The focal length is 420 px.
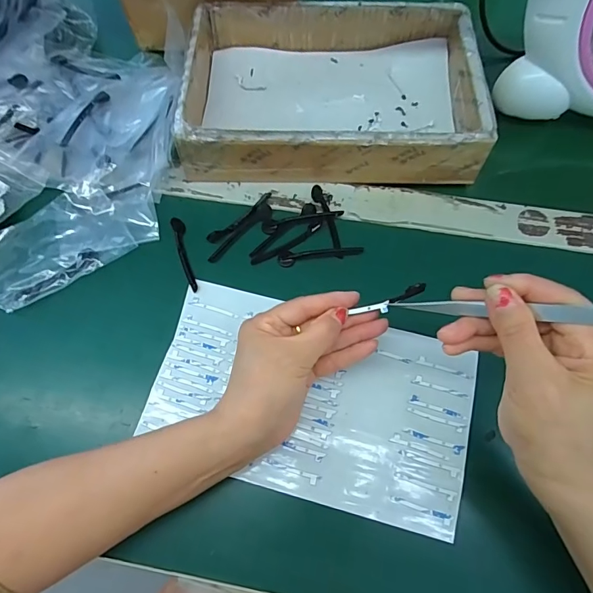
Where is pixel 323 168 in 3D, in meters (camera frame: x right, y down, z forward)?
(0.024, -0.116, 0.385)

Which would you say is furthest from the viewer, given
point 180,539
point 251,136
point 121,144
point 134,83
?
point 134,83

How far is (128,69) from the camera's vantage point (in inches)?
17.43

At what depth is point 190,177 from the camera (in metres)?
0.40

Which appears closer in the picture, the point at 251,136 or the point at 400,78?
the point at 251,136

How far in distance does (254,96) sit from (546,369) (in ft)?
1.19

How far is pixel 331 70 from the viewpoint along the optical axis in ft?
1.45

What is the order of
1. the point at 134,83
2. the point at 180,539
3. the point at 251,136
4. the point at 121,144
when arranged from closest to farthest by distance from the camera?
the point at 180,539, the point at 251,136, the point at 121,144, the point at 134,83

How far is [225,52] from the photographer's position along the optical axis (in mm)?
451

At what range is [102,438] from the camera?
312mm

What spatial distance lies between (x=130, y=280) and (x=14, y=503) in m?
0.18

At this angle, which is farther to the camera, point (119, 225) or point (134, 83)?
point (134, 83)

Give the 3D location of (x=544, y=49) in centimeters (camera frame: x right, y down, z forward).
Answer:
(22.2, -22.1, 38.4)

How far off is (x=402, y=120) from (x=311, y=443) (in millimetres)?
311

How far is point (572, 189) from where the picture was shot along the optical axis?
58.4 centimetres

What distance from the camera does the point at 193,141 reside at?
1.156 ft

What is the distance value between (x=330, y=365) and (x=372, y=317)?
4.5 cm

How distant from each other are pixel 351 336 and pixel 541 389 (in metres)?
0.12

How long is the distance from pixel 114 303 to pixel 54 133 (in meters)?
0.18

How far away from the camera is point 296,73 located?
441mm

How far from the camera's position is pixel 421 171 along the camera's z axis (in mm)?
383

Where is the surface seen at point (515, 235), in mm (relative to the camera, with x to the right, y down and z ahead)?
(196, -55, 379)

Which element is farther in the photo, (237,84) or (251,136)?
(237,84)
